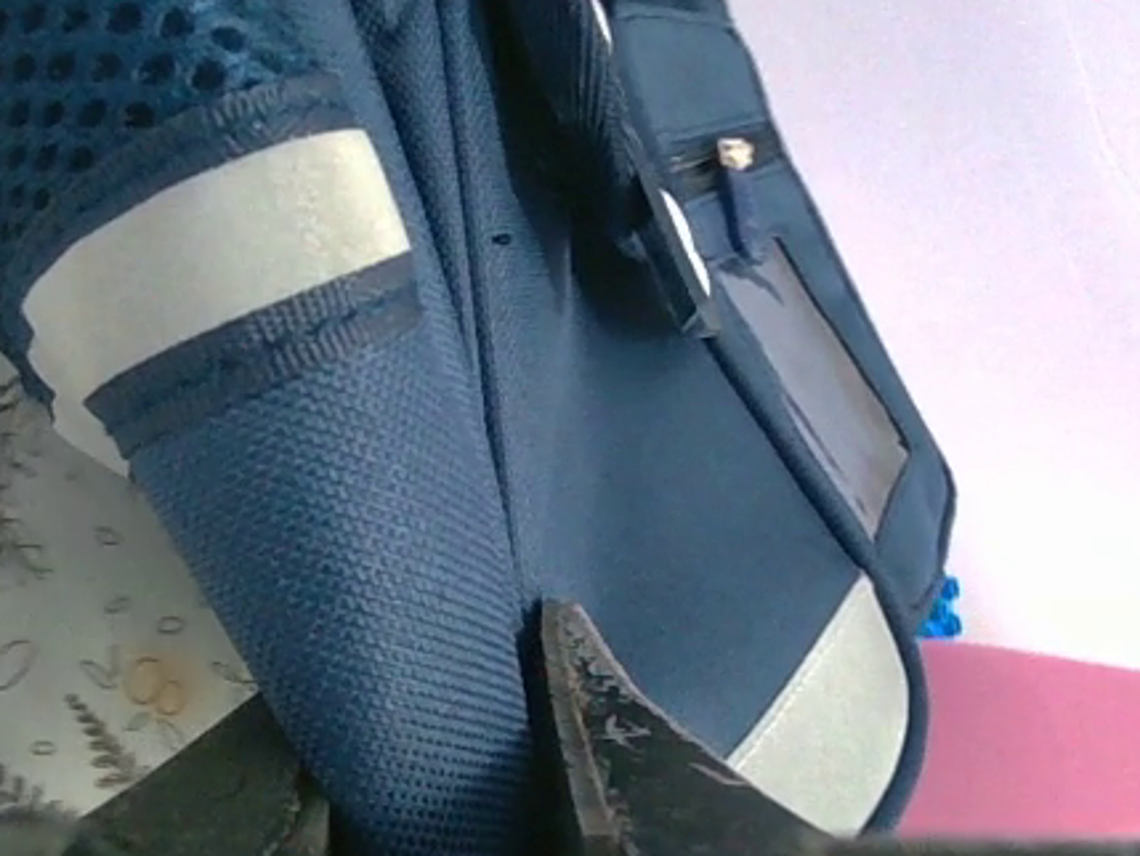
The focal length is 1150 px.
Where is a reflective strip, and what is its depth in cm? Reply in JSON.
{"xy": [275, 224], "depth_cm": 10.2}
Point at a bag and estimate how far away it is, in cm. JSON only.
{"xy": [290, 105], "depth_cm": 10.6}
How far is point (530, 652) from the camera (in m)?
0.12
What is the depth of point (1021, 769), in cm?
37.7
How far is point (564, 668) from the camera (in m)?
0.11
